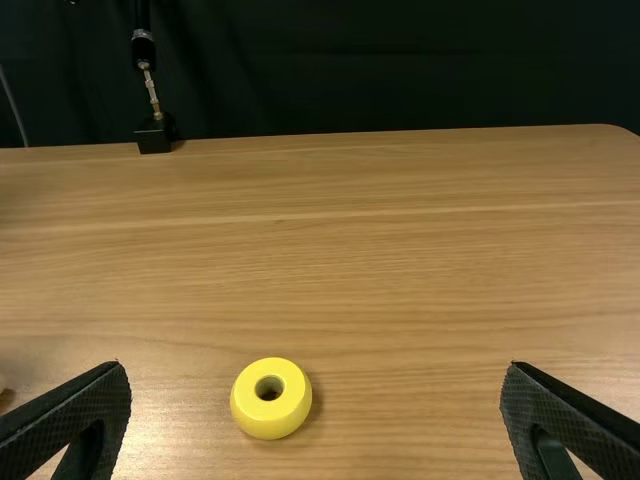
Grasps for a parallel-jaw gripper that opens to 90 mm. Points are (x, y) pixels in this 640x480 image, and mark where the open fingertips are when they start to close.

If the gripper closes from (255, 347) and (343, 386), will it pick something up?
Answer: No

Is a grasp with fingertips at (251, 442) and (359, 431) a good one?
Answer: No

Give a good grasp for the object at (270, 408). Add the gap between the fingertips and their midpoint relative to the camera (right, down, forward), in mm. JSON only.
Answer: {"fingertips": [[216, 418], [328, 391]], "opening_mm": 70, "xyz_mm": [-25, 101, 239]}

